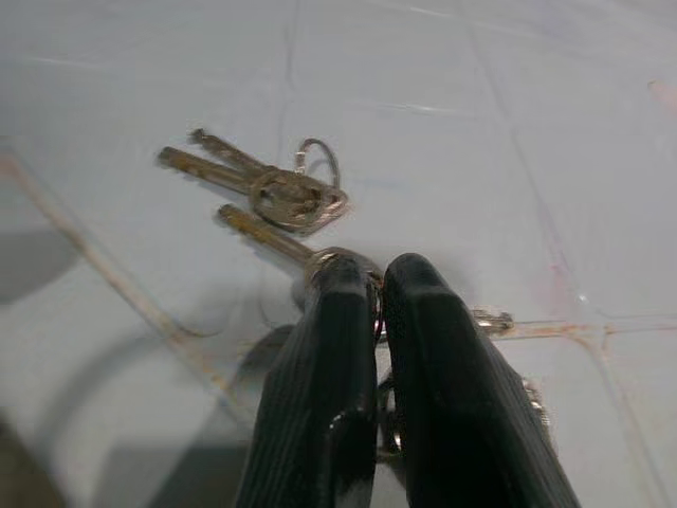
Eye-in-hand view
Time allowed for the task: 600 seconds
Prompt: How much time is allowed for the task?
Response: The time allowed is 600 seconds.

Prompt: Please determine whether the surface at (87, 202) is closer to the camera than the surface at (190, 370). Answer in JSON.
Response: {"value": false}

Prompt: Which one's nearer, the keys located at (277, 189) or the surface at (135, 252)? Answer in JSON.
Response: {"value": "surface at (135, 252)"}

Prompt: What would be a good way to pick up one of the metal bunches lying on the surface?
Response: Pinch it gently by its ring

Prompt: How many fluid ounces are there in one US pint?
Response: There are 16 US fluid ounces in one US pint.

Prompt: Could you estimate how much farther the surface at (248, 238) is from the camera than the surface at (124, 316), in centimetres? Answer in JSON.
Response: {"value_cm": 2.3}

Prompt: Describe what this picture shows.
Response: A black two-fingered gripper is reaching over several metal keys on rings, lying on a pale, stained surface with lines across it.

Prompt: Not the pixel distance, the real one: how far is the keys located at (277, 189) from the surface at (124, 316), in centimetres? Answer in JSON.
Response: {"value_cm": 5.7}

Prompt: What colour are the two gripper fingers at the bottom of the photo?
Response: Black

